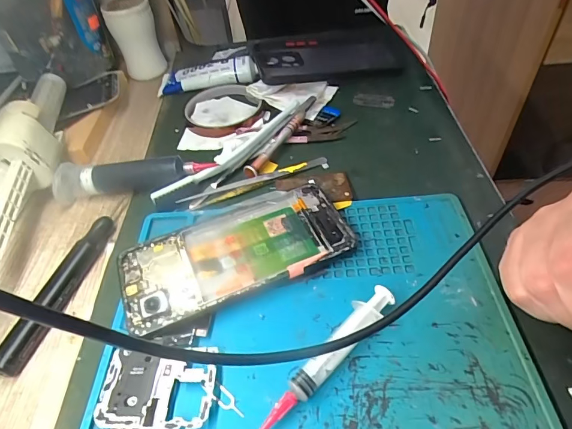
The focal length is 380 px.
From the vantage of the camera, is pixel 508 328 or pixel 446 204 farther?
pixel 446 204

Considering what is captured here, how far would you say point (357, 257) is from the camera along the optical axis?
0.880 feet

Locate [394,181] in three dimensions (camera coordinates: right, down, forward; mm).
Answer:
(90, -28, 319)

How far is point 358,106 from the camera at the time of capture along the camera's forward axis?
0.394 metres

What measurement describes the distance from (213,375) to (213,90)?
31.7cm

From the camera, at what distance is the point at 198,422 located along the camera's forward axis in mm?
200

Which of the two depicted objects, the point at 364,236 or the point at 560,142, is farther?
the point at 560,142

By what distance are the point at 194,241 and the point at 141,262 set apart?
39mm

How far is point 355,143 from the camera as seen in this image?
357 mm

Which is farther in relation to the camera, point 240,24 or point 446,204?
point 240,24

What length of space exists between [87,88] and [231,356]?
1.341 feet

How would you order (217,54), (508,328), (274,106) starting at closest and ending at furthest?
(508,328), (274,106), (217,54)

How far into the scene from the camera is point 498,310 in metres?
0.233

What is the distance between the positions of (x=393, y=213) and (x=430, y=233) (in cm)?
3.2

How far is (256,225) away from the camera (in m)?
0.287

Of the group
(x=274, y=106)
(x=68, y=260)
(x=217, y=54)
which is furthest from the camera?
(x=217, y=54)

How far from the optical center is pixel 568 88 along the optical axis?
46.92 inches

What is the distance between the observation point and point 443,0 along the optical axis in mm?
988

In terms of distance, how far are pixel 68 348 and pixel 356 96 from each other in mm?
342

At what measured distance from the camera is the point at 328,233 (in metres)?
0.270

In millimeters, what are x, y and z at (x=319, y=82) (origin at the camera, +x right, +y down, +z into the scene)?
(36, -143, 411)

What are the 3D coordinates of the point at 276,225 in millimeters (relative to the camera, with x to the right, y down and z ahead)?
(-7, 8, 285)

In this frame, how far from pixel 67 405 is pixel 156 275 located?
3.49 inches
